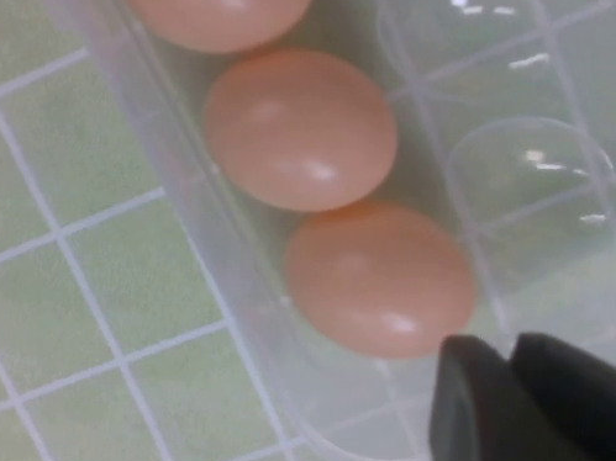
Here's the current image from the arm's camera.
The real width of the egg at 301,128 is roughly 5.1 cm.
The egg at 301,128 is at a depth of 19.5 cm.
